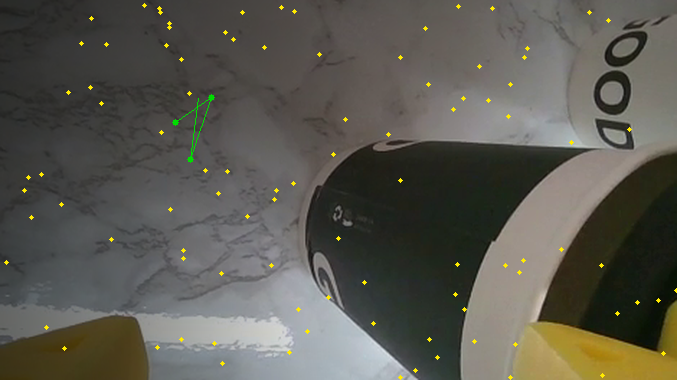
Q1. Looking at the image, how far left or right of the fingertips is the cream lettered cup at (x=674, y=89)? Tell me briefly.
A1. 13.7cm right, more or less.

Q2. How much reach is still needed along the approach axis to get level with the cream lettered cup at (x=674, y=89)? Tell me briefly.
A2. Something like 14.7cm.

